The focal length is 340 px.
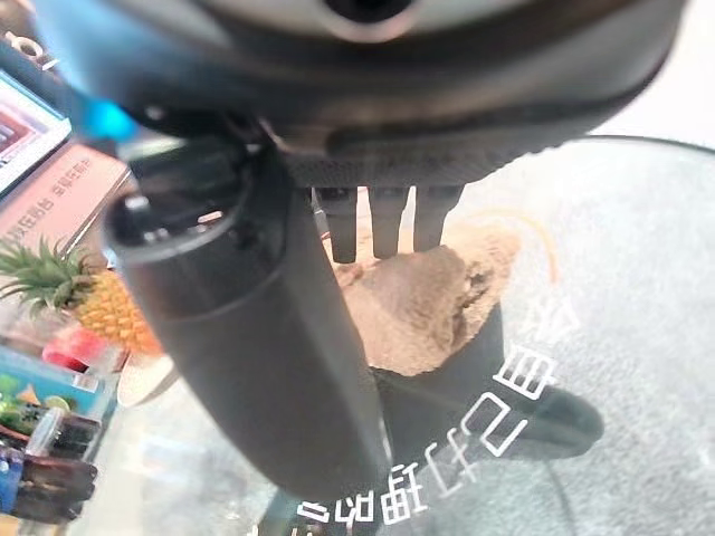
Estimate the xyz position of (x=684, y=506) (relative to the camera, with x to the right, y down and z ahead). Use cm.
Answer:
(11.9, 8.2, 11.9)

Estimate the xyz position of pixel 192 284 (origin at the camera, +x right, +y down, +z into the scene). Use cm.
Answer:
(-2.7, 0.1, 5.6)

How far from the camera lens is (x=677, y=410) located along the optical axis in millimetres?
132

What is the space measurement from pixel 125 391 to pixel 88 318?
102 millimetres

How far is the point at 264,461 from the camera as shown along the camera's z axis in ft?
0.256

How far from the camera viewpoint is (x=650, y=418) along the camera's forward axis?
5.36 inches

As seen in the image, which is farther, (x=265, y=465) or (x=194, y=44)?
(x=265, y=465)

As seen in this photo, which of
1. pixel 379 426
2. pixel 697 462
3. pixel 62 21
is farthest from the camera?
pixel 697 462

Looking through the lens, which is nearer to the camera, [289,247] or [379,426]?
[289,247]

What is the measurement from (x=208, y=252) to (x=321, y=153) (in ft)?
0.089

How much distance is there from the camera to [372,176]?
0.235 feet

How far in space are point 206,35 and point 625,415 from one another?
0.614 ft

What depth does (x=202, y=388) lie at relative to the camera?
6.8 cm

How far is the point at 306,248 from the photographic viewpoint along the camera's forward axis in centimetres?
6.7

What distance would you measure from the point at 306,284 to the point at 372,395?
1.60 inches

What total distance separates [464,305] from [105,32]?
129 millimetres

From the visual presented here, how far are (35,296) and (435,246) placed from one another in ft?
1.488

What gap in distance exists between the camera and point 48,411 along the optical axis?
479mm

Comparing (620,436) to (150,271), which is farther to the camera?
(620,436)

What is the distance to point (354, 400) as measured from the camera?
3.17 inches

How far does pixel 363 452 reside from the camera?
0.283 ft

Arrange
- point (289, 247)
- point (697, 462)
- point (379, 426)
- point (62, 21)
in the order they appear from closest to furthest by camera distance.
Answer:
point (62, 21) → point (289, 247) → point (379, 426) → point (697, 462)

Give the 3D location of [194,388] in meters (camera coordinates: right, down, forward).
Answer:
(-0.033, 0.022, 0.069)
